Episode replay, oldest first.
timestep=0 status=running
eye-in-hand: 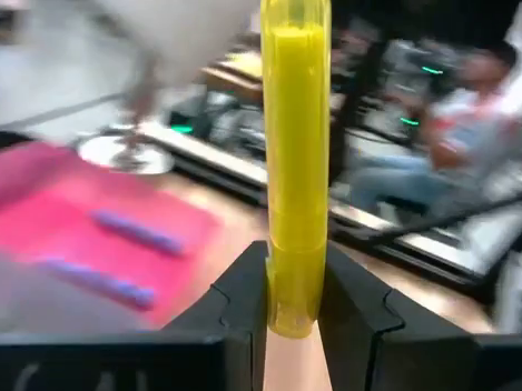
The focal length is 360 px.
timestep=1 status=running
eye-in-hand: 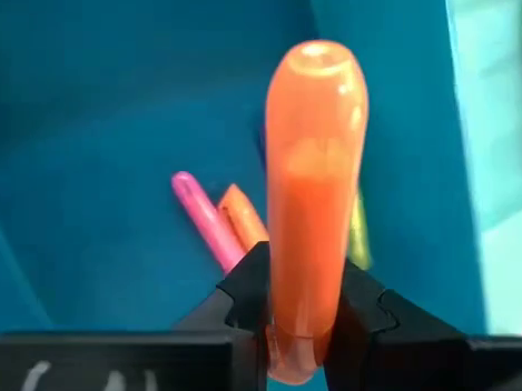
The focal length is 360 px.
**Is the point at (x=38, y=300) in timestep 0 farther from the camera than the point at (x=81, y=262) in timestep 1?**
Yes

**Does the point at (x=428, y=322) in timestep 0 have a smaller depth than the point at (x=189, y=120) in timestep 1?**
Yes

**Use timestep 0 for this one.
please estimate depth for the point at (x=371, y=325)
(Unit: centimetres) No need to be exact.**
6 cm

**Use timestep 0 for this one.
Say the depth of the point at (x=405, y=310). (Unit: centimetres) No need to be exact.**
7 cm

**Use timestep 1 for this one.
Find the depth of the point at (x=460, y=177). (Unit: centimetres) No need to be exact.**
15 cm

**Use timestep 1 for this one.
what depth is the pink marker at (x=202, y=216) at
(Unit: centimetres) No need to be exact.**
16 cm

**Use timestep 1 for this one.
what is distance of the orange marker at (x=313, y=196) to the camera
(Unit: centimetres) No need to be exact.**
5 cm

